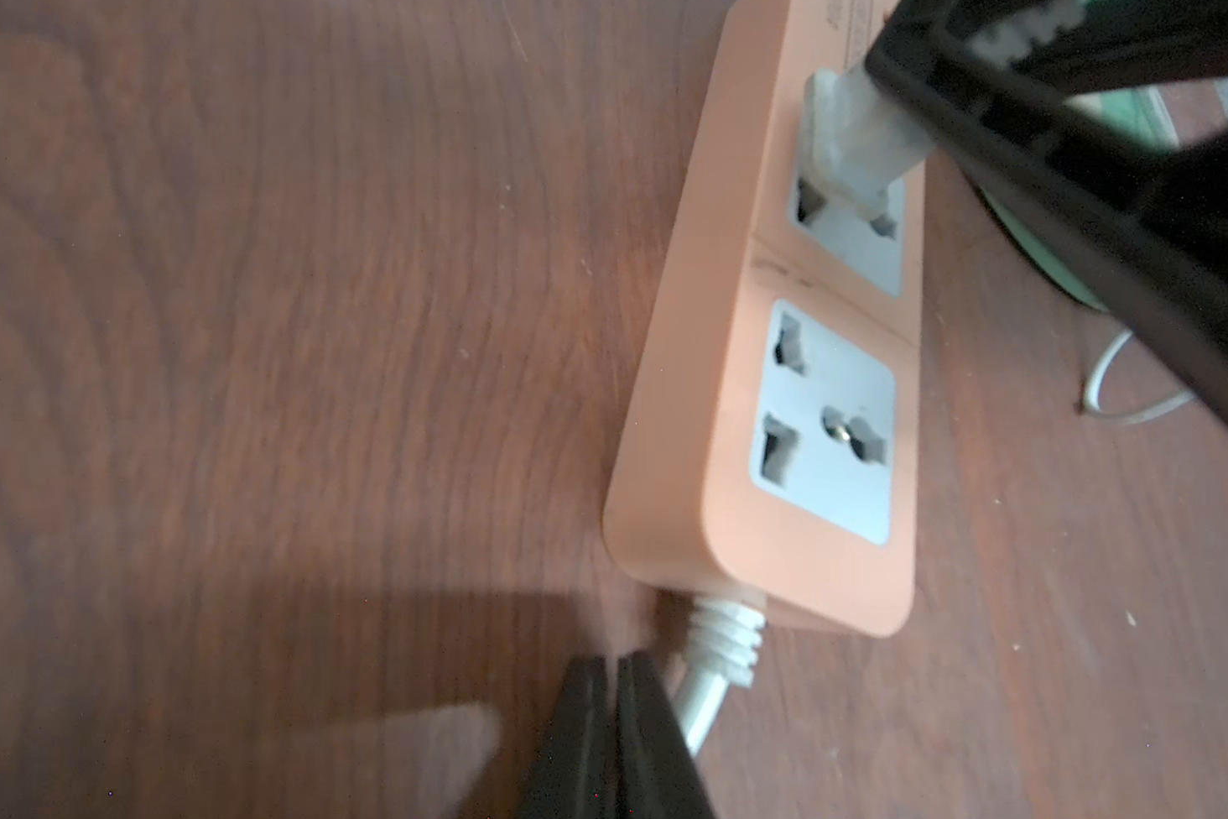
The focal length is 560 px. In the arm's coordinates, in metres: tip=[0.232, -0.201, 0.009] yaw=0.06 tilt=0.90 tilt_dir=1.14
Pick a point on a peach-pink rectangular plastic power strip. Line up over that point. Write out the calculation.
Peach-pink rectangular plastic power strip: pixel (730, 373)
Going straight down, the gripper lands at: (607, 658)
Gap right in the picture ~ 0.006 m
Gap up in the picture ~ 0.042 m
Picture right, in the arm's axes = (cos(yaw), sin(yaw)) = (cos(0.06), sin(0.06)) = (0.998, 0.060)
Picture up, in the arm's axes = (-sin(yaw), cos(yaw)) = (-0.060, 0.998)
Move = gap right * picture right + gap up * picture up = 0.006 * (0.998, 0.060) + 0.042 * (-0.060, 0.998) = (0.003, 0.042) m
New position = tip + move = (0.232, -0.201) + (0.003, 0.042) = (0.235, -0.159) m
Distance to move = sqrt(0.003**2 + 0.042**2) = 0.042 m
Lined up to begin with (within 0.02 m)? 0.042 >= 0.02, so no
